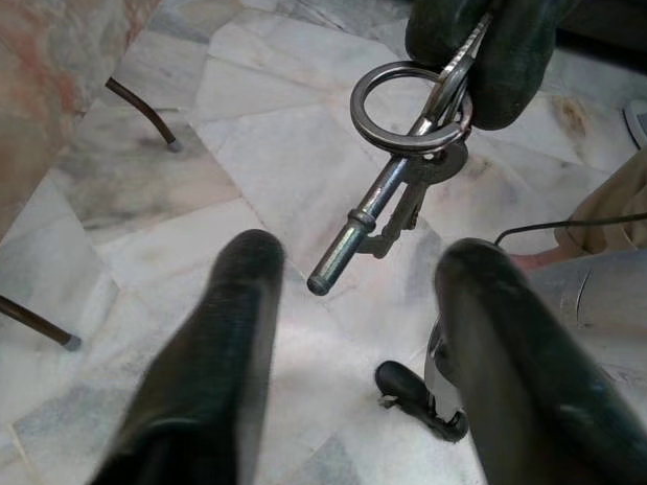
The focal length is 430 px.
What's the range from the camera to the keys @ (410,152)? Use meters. 0.090m
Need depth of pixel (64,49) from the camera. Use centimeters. 63.2cm
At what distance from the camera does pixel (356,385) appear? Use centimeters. 79.2cm
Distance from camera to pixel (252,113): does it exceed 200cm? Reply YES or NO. NO
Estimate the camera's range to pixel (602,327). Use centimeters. 27.5cm
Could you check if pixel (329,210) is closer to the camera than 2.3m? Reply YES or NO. YES
